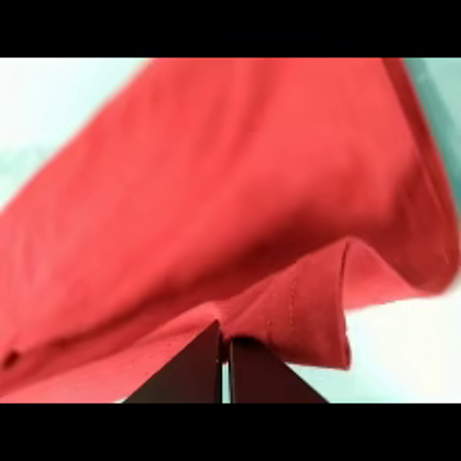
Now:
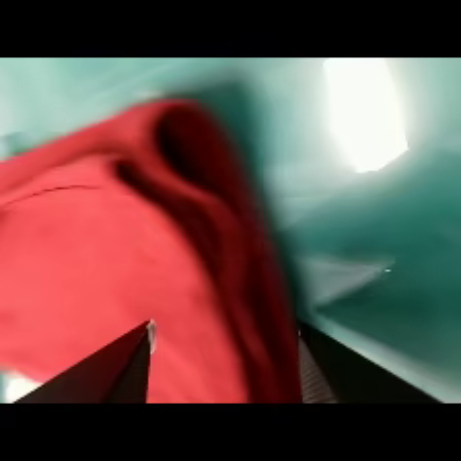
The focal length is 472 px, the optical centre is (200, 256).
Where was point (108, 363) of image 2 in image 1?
on the gripper
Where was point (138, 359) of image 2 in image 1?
on the gripper
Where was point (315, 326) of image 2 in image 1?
on the gripper
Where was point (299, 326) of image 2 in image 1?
on the gripper
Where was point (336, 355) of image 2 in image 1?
on the gripper
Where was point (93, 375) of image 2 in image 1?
on the gripper
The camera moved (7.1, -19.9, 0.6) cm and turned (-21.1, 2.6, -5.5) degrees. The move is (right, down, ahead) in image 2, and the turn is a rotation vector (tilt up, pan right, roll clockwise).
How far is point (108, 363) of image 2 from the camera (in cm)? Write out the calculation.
In image 1: it moves with the camera, so can't triangulate
Depth ≈ 15.2 cm
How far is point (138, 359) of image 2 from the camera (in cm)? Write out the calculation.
In image 1: it moves with the camera, so can't triangulate
Depth ≈ 17.2 cm
